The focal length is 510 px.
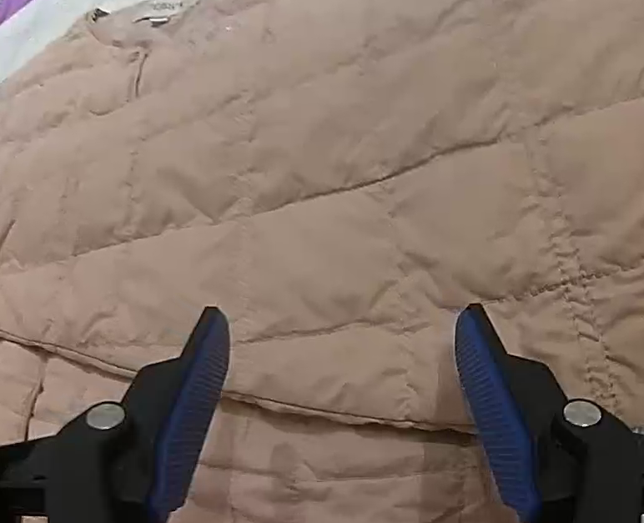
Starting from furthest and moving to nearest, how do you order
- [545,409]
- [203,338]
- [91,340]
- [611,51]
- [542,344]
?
[91,340] → [611,51] → [542,344] → [203,338] → [545,409]

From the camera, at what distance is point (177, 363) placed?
101 millimetres

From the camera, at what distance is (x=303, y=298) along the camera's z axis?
0.190m

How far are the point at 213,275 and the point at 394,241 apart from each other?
3.11 inches

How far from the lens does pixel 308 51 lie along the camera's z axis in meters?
0.243

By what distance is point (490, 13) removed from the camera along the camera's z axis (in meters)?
0.203

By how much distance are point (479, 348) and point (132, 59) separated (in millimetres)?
316

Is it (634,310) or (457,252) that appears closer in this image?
(634,310)

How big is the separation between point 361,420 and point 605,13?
0.619 feet

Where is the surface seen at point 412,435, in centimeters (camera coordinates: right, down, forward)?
(2.8, 5.5, 15.3)

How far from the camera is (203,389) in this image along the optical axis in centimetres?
10.7

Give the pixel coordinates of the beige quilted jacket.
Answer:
(308, 149)

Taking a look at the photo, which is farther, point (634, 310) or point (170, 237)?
point (170, 237)

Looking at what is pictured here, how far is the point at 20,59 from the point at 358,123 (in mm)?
469

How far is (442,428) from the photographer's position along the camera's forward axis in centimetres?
14.8

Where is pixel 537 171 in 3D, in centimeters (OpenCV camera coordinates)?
(7.5, -3.0, 16.5)

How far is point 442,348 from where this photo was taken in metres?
0.159

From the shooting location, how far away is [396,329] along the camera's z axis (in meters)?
0.169
